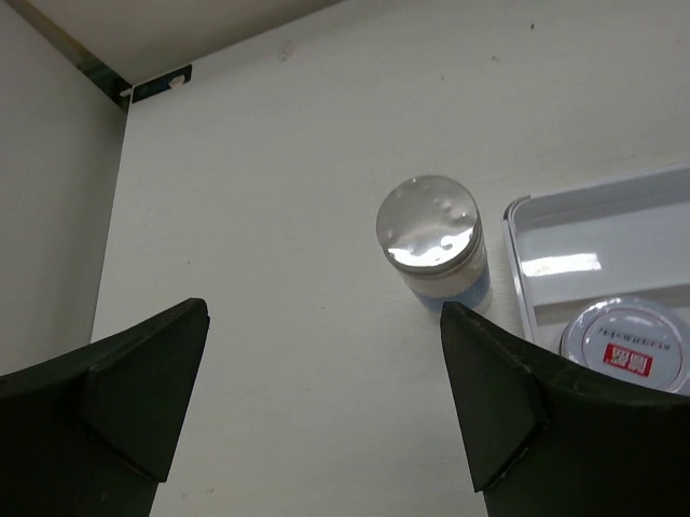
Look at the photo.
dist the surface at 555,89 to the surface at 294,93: 11.3 inches
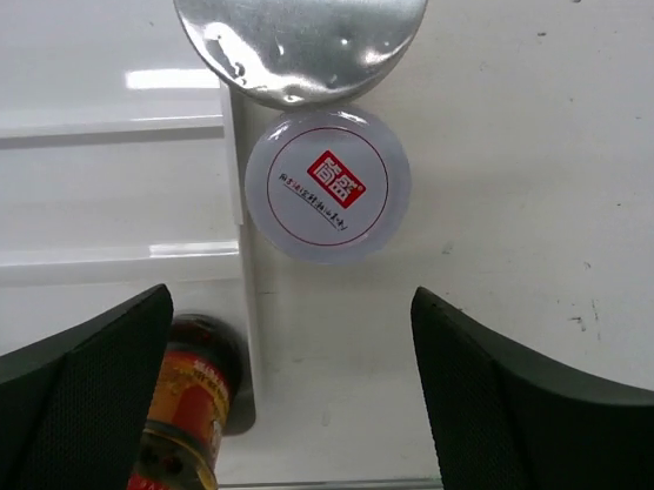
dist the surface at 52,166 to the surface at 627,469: 11.0 inches
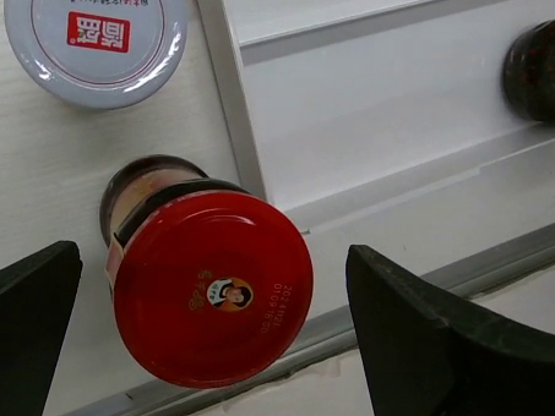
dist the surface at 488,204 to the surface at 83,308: 11.4 inches
